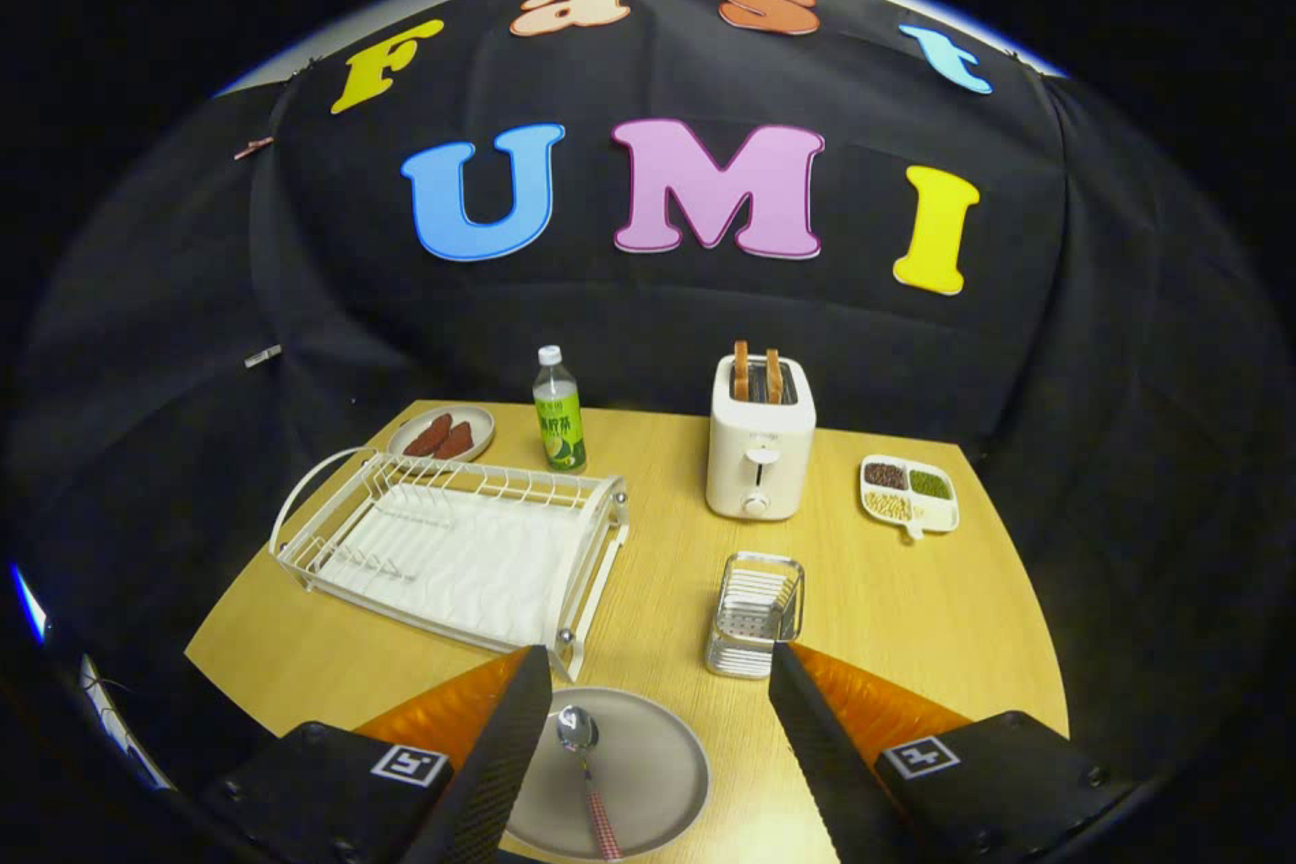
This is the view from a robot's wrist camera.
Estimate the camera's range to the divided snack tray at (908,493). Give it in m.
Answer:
0.576 metres
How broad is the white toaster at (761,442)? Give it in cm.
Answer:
11.8 centimetres
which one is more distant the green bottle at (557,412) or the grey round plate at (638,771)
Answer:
The green bottle
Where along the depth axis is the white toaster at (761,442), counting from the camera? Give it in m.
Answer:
0.487 metres
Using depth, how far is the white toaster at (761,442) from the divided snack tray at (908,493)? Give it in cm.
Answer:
26.9 centimetres
